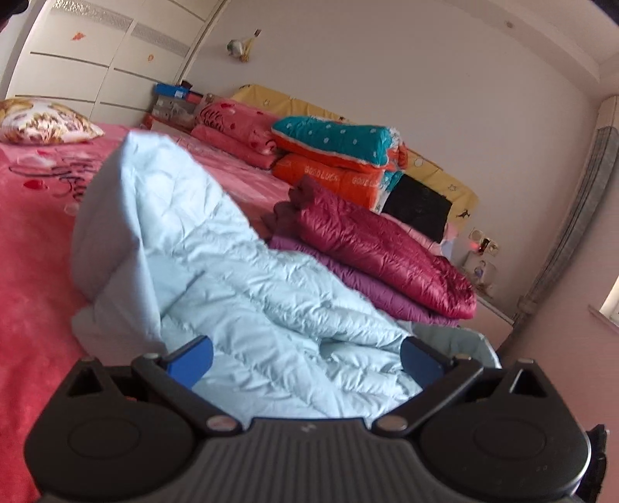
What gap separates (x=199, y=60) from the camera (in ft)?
6.15

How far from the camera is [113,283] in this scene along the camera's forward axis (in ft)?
0.56

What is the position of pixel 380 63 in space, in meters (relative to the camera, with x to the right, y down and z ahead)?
(0.498, -1.412, 1.553)

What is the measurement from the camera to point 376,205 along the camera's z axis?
1286 mm

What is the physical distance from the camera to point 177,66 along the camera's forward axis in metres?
1.83

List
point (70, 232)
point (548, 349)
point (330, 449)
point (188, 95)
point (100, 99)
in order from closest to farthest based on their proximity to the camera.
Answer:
point (330, 449) < point (70, 232) < point (548, 349) < point (100, 99) < point (188, 95)

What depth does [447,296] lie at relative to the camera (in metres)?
0.57

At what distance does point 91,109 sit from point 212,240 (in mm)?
2136

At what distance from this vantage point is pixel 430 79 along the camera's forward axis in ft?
4.88

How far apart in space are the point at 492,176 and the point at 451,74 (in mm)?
750

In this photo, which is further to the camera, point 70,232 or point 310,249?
point 310,249

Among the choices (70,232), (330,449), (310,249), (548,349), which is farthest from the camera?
(548,349)

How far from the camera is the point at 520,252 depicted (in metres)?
1.58

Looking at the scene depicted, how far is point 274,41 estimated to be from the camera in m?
1.69

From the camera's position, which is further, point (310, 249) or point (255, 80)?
point (255, 80)

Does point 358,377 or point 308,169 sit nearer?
point 358,377

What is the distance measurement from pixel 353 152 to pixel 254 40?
1533 mm

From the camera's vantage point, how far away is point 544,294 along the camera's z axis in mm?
1350

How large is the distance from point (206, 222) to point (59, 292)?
0.561 ft

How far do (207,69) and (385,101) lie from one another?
148.2cm

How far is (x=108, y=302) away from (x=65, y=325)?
0.06 metres

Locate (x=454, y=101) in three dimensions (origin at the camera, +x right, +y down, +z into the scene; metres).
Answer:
(0.971, -1.119, 1.481)

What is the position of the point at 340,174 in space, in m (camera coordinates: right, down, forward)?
(0.152, -0.446, 1.285)
